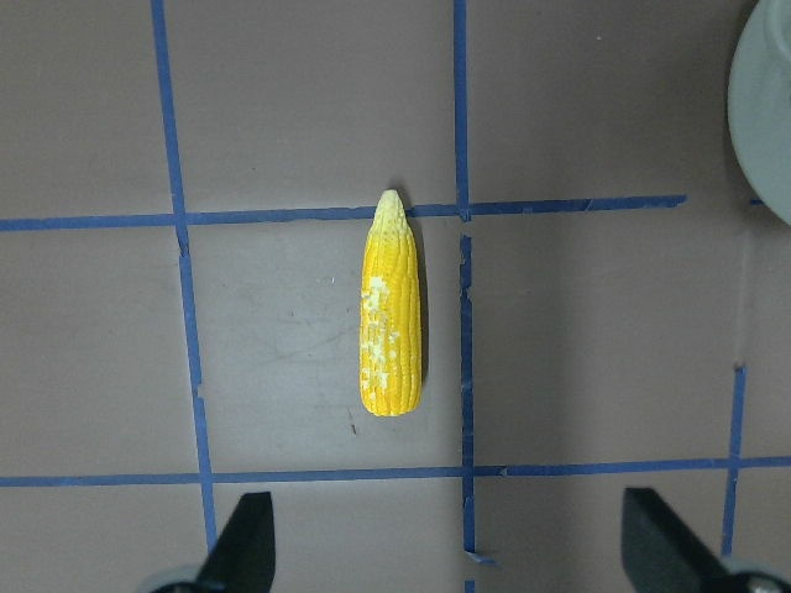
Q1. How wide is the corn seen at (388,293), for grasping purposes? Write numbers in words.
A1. Five centimetres.

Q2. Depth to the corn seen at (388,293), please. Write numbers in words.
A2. Forty-five centimetres.

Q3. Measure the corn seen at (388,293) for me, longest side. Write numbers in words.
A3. Eighteen centimetres.

